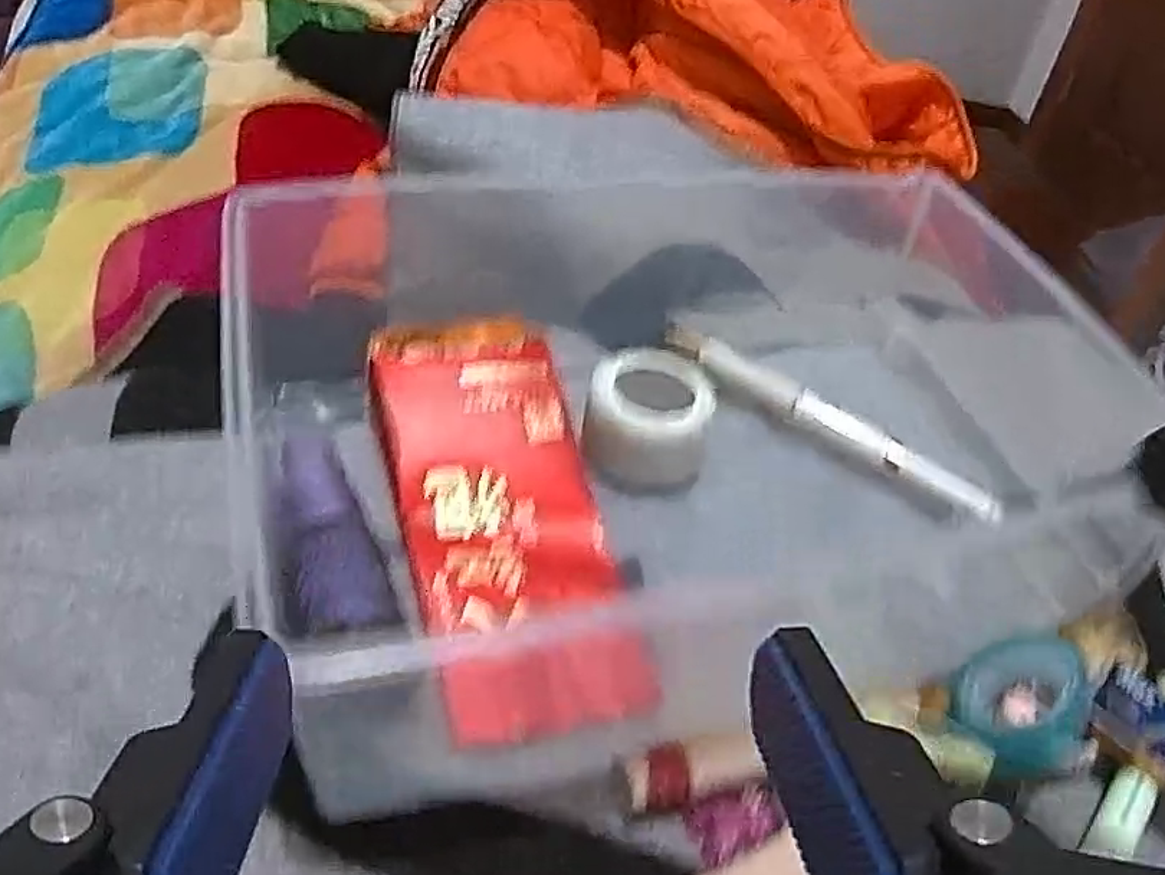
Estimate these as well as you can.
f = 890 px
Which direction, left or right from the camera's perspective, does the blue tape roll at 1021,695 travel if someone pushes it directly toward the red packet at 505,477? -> left
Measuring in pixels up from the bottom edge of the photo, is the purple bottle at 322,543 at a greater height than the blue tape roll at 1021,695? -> yes
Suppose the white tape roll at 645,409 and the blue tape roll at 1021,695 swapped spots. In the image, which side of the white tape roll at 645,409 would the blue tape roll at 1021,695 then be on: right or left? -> left
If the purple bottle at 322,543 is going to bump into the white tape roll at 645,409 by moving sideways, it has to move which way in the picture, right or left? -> right
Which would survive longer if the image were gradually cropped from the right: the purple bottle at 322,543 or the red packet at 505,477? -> the purple bottle
